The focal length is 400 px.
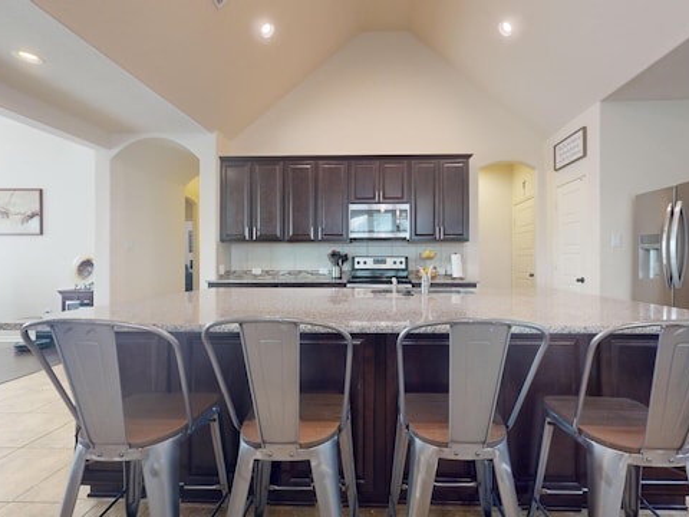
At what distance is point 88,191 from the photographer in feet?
19.1

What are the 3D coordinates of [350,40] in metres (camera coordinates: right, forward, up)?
(0.10, 5.01, 2.70)

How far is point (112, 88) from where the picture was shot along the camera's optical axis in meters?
3.45

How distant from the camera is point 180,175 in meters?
6.07

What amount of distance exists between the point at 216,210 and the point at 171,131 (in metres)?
0.97

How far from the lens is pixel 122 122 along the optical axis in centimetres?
433

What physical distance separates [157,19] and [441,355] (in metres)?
2.93

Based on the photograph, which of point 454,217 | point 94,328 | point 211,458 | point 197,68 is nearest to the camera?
point 94,328

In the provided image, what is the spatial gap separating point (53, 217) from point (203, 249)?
103 inches

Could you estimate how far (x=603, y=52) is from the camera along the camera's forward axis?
3003 mm

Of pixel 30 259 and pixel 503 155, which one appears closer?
pixel 503 155

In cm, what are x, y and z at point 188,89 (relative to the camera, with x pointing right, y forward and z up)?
(-139, 375, 152)

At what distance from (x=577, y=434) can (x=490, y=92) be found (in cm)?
440

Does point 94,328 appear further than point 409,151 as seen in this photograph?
No

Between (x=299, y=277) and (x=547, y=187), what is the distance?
10.5ft

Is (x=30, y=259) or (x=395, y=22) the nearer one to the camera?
(x=395, y=22)

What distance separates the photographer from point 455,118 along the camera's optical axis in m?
4.86

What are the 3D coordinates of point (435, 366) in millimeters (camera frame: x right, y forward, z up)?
(400, 1717, -469)

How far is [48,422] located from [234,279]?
7.32ft

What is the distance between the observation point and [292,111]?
16.6ft

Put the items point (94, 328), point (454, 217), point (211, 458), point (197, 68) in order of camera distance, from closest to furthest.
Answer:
point (94, 328), point (211, 458), point (197, 68), point (454, 217)

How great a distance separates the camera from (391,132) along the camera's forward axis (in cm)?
492

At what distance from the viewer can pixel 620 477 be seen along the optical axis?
3.86 feet
